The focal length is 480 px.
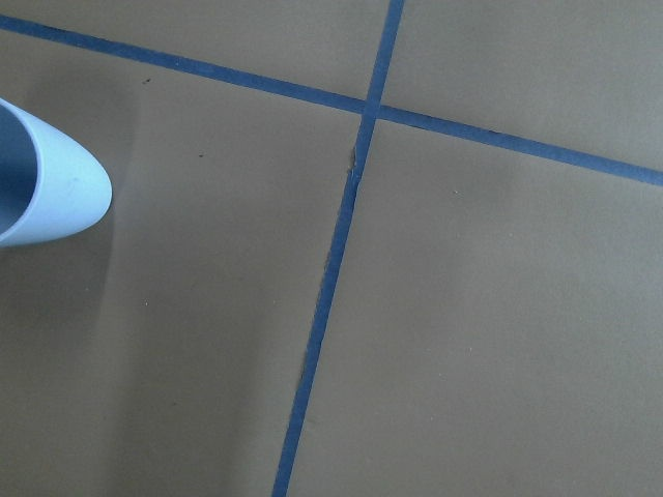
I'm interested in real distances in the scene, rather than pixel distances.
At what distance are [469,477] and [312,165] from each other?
0.821ft

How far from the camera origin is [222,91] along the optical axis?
1.110 feet

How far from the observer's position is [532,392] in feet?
1.125

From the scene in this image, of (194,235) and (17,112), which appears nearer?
(17,112)

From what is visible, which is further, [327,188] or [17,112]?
[327,188]

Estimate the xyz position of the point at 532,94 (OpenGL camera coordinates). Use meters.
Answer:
(0.142, 0.108, -0.341)

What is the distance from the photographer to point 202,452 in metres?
0.340

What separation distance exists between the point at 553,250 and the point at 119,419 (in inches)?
13.05

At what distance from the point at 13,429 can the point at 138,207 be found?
0.593ft

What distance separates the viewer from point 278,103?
339mm

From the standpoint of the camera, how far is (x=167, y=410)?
340 mm

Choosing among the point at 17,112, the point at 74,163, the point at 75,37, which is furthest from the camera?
the point at 75,37

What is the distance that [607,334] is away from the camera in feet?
1.126

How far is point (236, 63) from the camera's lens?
0.338 metres

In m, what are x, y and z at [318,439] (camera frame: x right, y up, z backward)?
(-0.010, -0.137, -0.341)

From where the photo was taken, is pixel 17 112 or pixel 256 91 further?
pixel 256 91

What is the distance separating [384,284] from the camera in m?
0.341

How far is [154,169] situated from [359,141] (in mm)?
146

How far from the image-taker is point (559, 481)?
1.127 ft

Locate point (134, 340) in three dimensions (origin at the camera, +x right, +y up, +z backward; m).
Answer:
(-0.141, -0.066, -0.339)

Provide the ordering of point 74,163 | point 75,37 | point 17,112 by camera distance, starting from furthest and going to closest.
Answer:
point 75,37 → point 74,163 → point 17,112

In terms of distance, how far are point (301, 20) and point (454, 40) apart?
10.9cm

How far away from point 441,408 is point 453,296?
0.264ft
